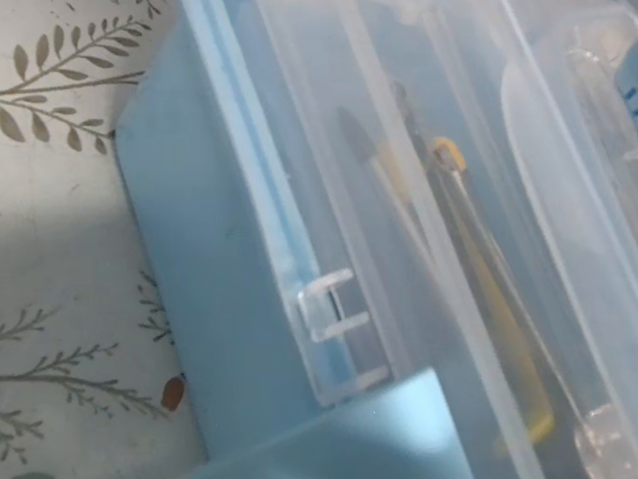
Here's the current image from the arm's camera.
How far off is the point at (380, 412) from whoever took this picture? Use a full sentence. Looking through the camera, the point at (380, 412) is about 97 millimetres away.
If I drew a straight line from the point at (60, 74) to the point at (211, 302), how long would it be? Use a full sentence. A straight line from the point at (60, 74) to the point at (211, 302) would be 87 millimetres long.
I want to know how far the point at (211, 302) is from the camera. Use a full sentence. The distance from the camera to the point at (211, 302) comes out to 159 millimetres.
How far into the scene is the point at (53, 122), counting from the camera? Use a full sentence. From where the picture was taken, the point at (53, 122) is about 189 millimetres away.
